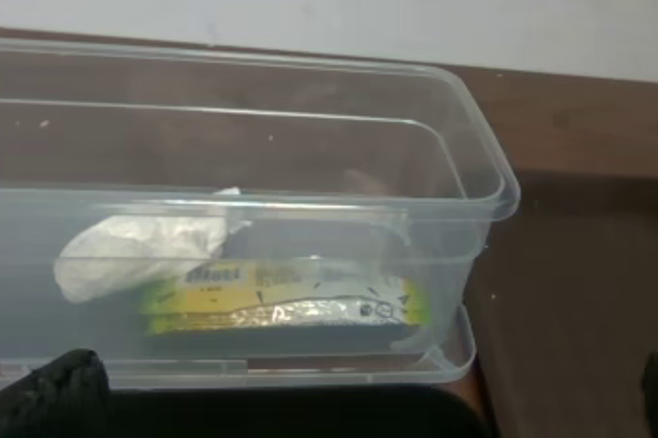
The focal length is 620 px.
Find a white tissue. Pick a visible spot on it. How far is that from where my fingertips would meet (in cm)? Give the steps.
Where the fingertips would meet: at (368, 382), depth ≈ 9.5 cm
White tissue: at (138, 248), depth ≈ 24.4 cm
Ahead = object depth − fingertip depth = 24.4 − 9.5 = 14.9 cm
Right of the fingertips ≈ -9.2 cm
Down from the fingertips ≈ 0.0 cm
Total distance = √(ahead² + right² + down²) = √(14.9² + (-9.2)² + 0.0²) = 17.5 cm
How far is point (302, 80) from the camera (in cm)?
34.2
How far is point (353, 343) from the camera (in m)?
0.292
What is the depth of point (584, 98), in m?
0.598
